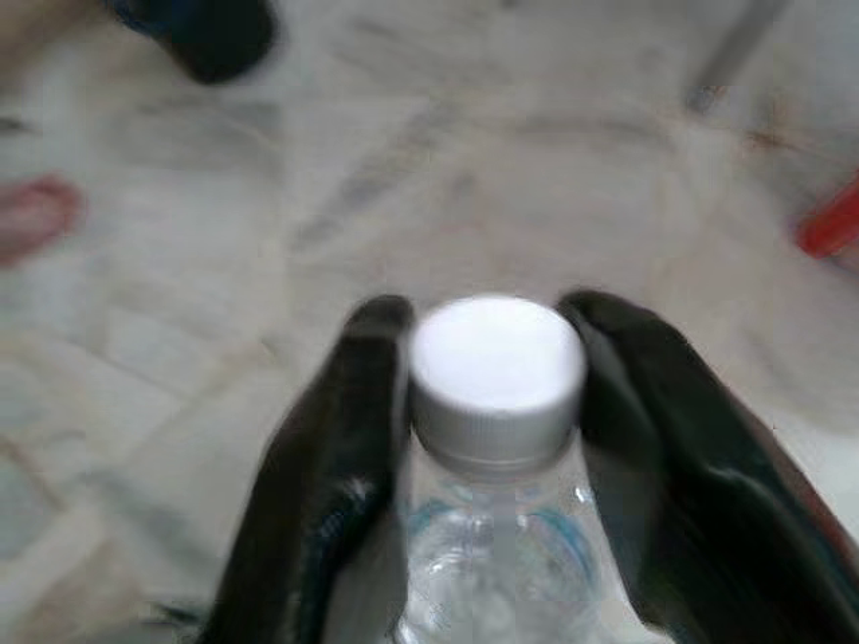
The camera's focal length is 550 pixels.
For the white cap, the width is 0.9 in.
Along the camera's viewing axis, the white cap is 3.2 in out.
